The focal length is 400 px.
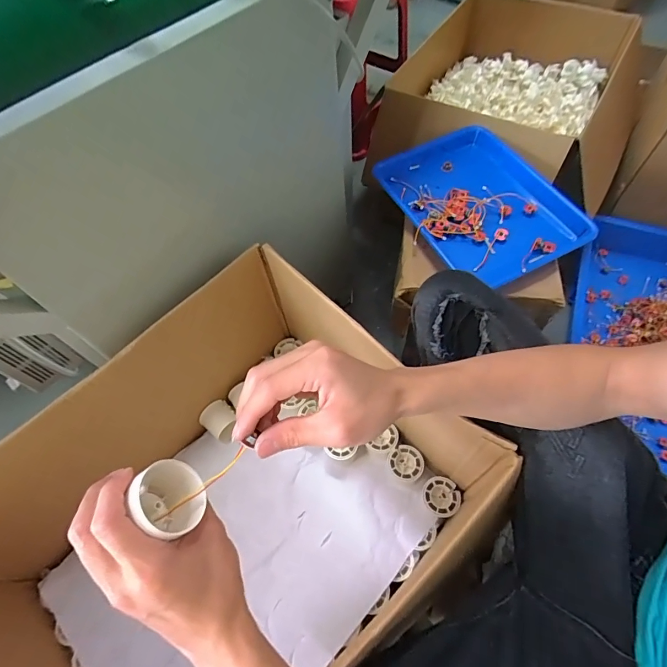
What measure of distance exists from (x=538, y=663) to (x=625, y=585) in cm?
10.6

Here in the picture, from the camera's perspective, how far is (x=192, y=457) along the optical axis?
2.263 ft

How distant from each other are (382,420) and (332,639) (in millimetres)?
434

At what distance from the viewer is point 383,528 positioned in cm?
60.5

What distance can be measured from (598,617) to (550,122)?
1102 mm

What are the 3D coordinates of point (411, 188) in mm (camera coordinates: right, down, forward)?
(145, -270, 745)

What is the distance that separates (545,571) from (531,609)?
0.04 metres

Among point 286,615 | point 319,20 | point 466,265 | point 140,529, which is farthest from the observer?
point 466,265

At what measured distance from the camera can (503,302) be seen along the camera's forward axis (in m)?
0.45

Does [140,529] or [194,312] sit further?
[194,312]

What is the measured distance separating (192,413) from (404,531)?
39.0 cm

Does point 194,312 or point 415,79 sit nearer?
point 194,312

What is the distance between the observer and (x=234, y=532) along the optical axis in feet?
2.03

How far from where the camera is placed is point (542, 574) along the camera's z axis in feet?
1.28

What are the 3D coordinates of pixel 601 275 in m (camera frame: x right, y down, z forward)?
(0.675, -0.145, 1.006)

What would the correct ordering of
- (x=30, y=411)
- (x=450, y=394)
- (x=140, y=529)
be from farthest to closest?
(x=30, y=411) > (x=450, y=394) > (x=140, y=529)

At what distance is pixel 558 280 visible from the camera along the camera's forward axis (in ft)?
2.10

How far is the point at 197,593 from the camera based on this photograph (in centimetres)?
25.9

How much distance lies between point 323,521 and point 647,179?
3.410ft

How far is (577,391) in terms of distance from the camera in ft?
1.17

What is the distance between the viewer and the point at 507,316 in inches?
17.06

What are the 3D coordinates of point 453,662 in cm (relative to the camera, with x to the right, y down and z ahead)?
(10.9, 29.8, 36.2)

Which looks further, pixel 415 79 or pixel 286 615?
pixel 415 79
